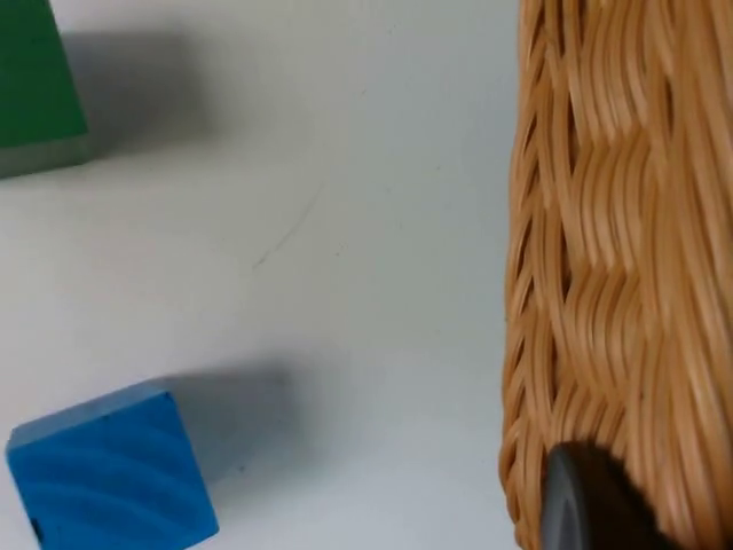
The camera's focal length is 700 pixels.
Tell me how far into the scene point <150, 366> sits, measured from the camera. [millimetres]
273 millimetres.
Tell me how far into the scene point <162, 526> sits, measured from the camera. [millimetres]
222 millimetres.
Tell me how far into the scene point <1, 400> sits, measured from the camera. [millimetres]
253 millimetres.
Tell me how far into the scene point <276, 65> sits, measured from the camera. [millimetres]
301 millimetres.
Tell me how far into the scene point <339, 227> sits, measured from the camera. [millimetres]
307 millimetres.
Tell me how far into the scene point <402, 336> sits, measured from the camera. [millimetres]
315 millimetres.
